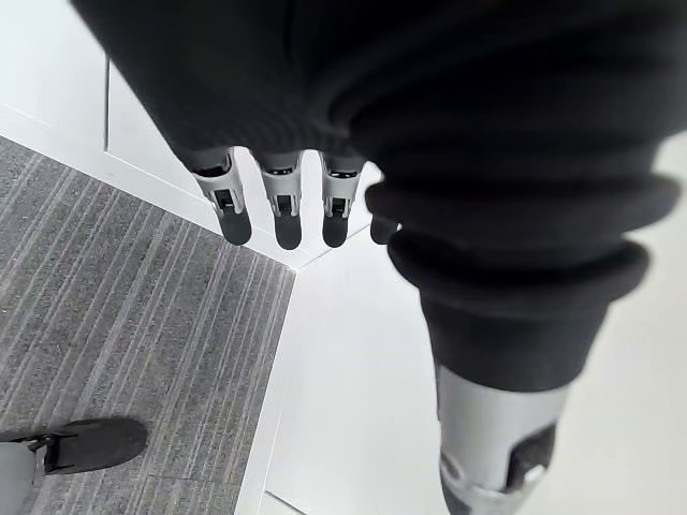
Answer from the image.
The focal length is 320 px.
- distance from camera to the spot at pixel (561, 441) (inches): 9
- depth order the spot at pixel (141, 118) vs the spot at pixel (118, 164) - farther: spot at pixel (118, 164)
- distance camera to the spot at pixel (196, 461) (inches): 21
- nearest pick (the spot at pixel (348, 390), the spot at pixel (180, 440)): spot at pixel (348, 390)
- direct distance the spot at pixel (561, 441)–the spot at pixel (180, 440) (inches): 21
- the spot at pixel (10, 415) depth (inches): 16
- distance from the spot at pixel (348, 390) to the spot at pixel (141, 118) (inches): 18
